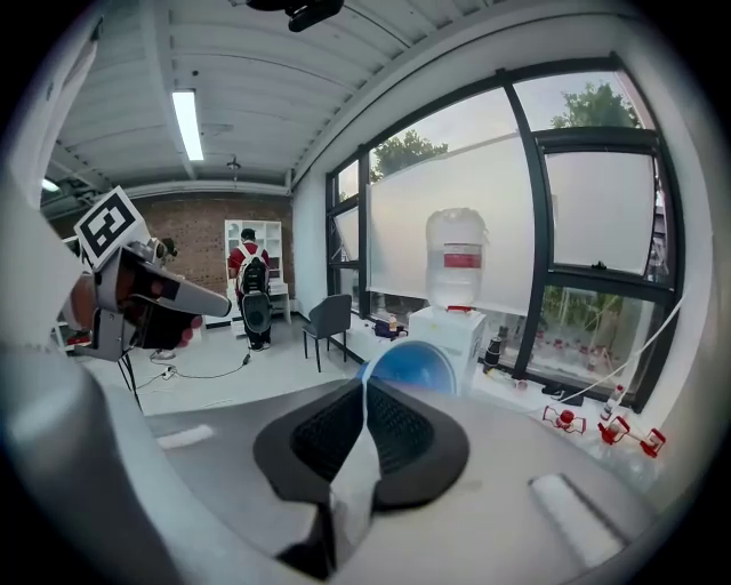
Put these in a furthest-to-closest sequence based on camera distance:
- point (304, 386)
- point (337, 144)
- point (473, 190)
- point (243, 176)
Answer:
point (243, 176)
point (337, 144)
point (304, 386)
point (473, 190)

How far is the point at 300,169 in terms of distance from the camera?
2.38 metres

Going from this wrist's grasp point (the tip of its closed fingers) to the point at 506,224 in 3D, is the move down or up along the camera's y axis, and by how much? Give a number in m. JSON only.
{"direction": "up", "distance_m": 0.504}

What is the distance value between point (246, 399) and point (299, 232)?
8.724 feet

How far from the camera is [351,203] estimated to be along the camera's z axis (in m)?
2.09

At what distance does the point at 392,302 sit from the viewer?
1.88 m

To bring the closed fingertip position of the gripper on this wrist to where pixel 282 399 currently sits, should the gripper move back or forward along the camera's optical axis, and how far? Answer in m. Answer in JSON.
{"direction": "back", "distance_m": 0.032}

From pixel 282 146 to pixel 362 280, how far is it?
2315 millimetres

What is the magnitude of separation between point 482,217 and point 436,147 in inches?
30.26

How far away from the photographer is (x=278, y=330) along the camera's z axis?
8.384 feet

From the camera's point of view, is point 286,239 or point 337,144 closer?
point 337,144

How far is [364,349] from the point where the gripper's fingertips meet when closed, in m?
1.66

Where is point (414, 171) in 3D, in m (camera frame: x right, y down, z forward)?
(0.437, -1.134, 1.387)

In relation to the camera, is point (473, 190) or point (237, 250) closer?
point (473, 190)

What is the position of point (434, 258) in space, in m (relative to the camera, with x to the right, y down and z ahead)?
(0.294, -0.149, 0.716)

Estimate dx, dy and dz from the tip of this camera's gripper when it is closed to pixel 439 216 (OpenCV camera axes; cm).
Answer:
(32.3, -38.9, 58.1)

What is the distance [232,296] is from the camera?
230.1 cm

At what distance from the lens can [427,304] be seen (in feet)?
4.99

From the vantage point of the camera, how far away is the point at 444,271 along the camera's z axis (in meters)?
0.68

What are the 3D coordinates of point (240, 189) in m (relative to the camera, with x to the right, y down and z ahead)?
(-2.131, -1.744, 2.237)

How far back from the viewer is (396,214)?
1.63m

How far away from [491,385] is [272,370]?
6.239 feet

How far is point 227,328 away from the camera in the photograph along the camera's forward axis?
2476 mm

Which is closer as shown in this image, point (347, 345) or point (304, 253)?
point (347, 345)

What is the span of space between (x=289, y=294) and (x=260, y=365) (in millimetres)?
1893

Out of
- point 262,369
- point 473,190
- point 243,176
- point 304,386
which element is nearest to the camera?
point 473,190

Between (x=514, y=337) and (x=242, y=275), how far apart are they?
2537 millimetres
